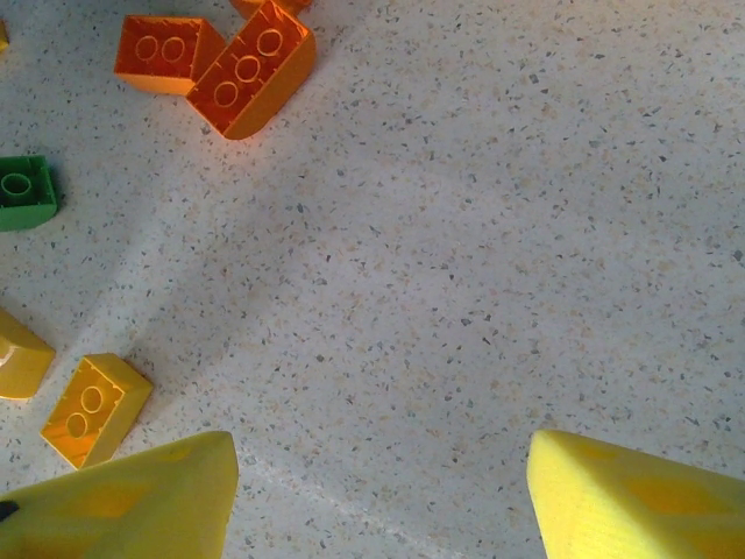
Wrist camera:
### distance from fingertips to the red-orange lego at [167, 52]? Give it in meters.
0.229 meters

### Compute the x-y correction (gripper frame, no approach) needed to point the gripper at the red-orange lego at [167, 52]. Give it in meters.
0.107 meters left, 0.076 meters up

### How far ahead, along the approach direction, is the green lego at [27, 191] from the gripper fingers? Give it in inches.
6.9 inches

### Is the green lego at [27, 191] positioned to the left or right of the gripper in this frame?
left

